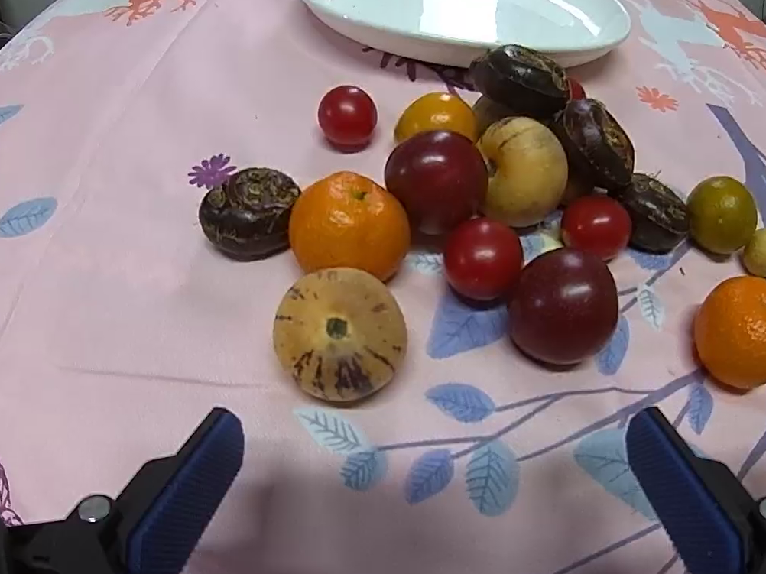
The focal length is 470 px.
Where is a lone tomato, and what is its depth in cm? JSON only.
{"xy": [348, 118], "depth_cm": 21.3}
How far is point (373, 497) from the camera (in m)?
0.133
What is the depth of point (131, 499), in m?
0.067
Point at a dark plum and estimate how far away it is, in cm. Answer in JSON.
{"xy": [564, 307], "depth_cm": 14.6}
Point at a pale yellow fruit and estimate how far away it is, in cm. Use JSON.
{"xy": [524, 171], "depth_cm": 18.0}
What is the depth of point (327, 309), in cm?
13.6
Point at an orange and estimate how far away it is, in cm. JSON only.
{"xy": [350, 225], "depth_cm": 15.7}
